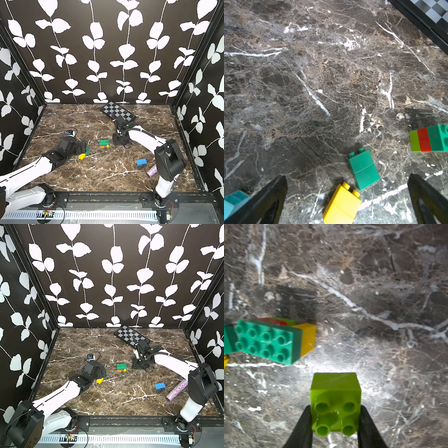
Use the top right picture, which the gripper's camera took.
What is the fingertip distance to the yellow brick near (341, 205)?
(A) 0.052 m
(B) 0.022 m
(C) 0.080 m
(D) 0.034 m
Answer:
C
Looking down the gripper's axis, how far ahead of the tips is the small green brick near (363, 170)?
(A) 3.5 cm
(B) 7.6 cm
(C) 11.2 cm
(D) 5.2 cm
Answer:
D
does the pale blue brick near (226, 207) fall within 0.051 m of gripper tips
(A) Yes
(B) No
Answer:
B
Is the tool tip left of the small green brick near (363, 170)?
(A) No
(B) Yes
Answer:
B
